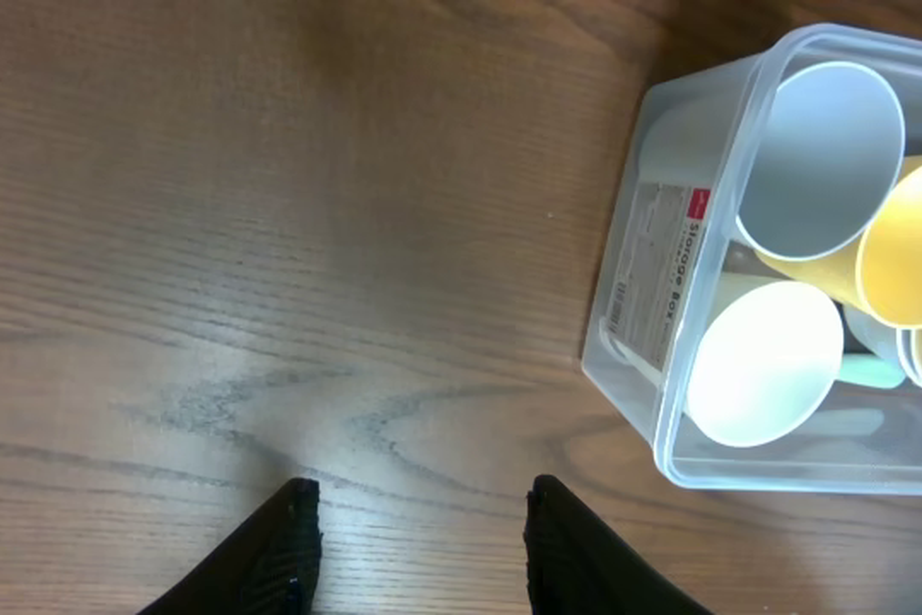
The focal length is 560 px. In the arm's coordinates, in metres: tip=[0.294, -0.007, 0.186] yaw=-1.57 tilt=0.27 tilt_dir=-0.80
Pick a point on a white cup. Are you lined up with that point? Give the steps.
White cup: at (828, 154)
Where the gripper would land: (334, 272)
Gap right in the picture ≈ 0.211 m
Gap up in the picture ≈ 0.062 m
Picture right, in the arm's axes = (cos(yaw), sin(yaw)) = (cos(-1.57), sin(-1.57)) = (0.001, -1.000)
Picture up, in the arm's axes = (-sin(yaw), cos(yaw)) = (1.000, 0.001)
Move = gap right × picture right + gap up × picture up = 0.211 × (0.001, -1.000) + 0.062 × (1.000, 0.001) = (0.062, -0.211) m
Goal = tip + move = (0.294, -0.007) + (0.062, -0.211) = (0.356, -0.218) m
Length of the move = √(0.062² + (-0.211)²) = 0.220 m
Lined up (within 0.02 m)? 0.220 ≥ 0.02, so no
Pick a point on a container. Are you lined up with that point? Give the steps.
Container: at (871, 446)
Where the gripper would land: (334, 272)
Gap right in the picture ≈ 0.374 m
Gap up in the picture ≈ -0.135 m
Picture right, in the arm's axes = (cos(yaw), sin(yaw)) = (cos(-1.57), sin(-1.57)) = (0.001, -1.000)
Picture up, in the arm's axes = (-sin(yaw), cos(yaw)) = (1.000, 0.001)
Move = gap right × picture right + gap up × picture up = 0.374 × (0.001, -1.000) + (-0.135) × (1.000, 0.001) = (-0.135, -0.374) m
Goal = tip + move = (0.294, -0.007) + (-0.135, -0.374) = (0.159, -0.381) m
Length of the move = √((-0.135)² + (-0.374)²) = 0.398 m
Lined up (within 0.02 m)? 0.398 ≥ 0.02, so no
